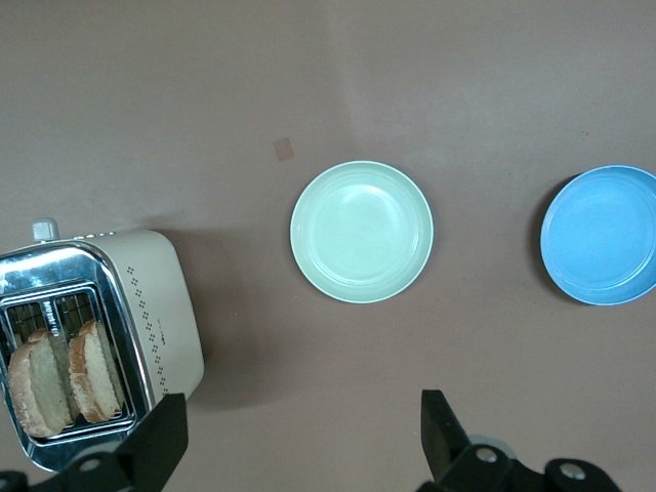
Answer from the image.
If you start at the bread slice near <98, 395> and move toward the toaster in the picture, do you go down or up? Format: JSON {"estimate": "up"}
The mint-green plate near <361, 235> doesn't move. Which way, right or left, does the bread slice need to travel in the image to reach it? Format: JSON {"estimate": "right"}
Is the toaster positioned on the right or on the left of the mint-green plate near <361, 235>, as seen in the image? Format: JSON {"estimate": "left"}
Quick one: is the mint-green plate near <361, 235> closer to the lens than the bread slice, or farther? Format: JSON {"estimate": "farther"}
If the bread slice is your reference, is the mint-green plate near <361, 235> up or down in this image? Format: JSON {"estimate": "up"}
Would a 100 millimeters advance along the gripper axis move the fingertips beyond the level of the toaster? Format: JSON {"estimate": false}
